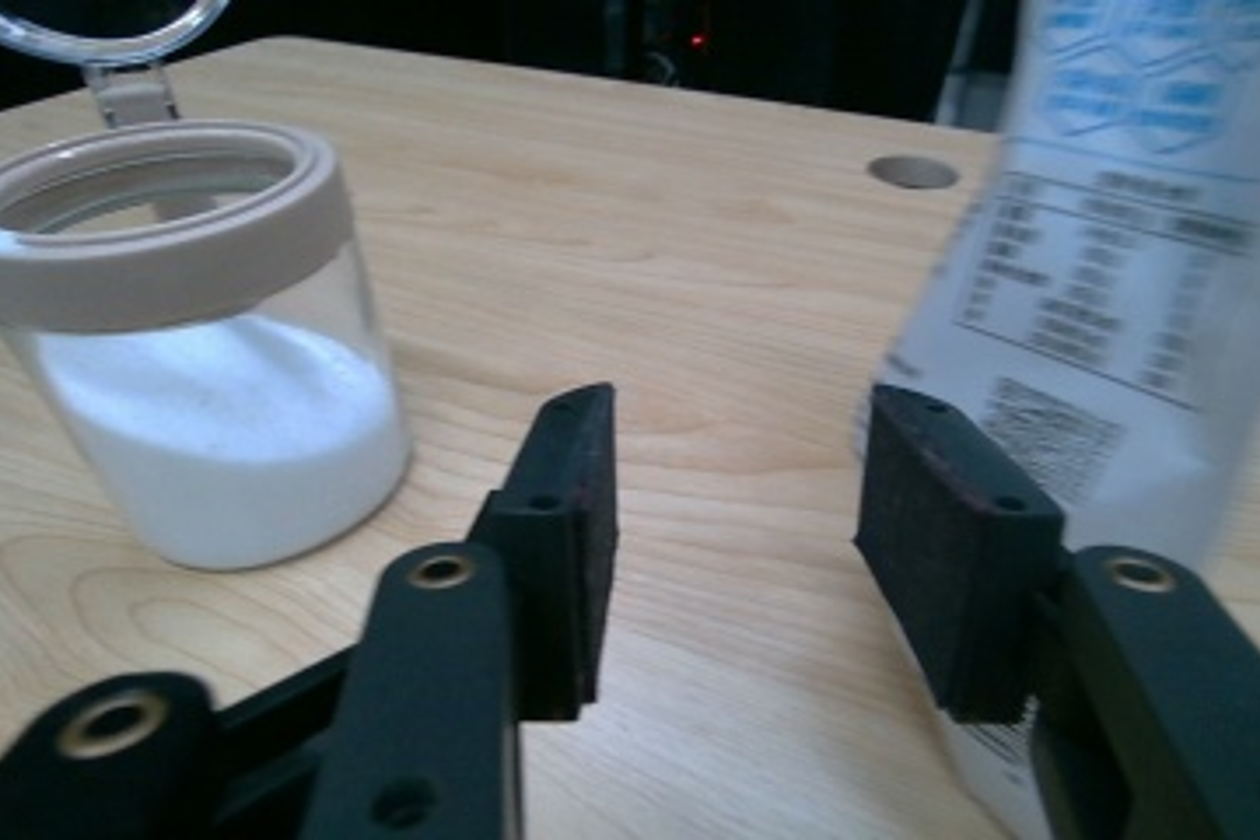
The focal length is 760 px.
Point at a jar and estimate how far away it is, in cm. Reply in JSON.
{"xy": [152, 246], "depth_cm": 14.2}
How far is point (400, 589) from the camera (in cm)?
6.9
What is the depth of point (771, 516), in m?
0.214
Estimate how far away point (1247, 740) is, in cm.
5.2
